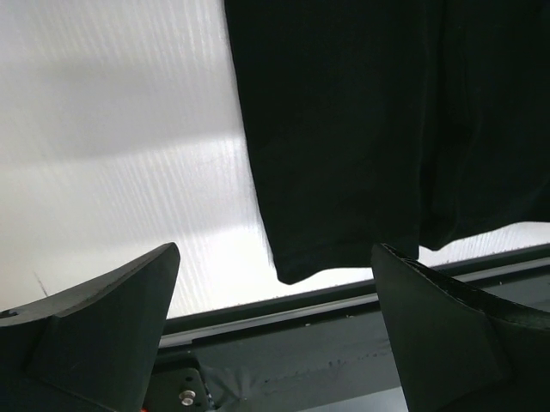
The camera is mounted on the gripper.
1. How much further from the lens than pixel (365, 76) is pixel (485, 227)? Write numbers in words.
sixty-six millimetres
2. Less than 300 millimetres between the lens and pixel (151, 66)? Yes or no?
yes
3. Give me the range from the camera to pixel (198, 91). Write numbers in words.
one hundred eighty-three millimetres
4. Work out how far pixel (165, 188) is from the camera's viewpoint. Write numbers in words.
two hundred eight millimetres
